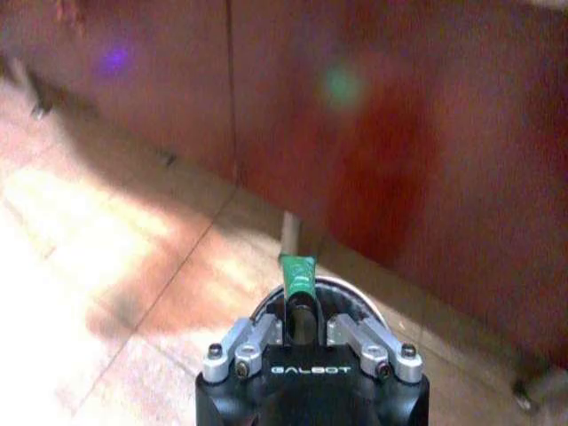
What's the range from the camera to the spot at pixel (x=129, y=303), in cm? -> About 66 cm
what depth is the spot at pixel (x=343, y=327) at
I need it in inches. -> About 6 in
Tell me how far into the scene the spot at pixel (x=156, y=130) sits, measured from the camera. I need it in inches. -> About 26 in
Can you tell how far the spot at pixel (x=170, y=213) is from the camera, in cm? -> About 81 cm
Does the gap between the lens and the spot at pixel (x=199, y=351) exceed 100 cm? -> No
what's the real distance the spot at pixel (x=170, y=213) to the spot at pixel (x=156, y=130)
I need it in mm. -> About 200 mm
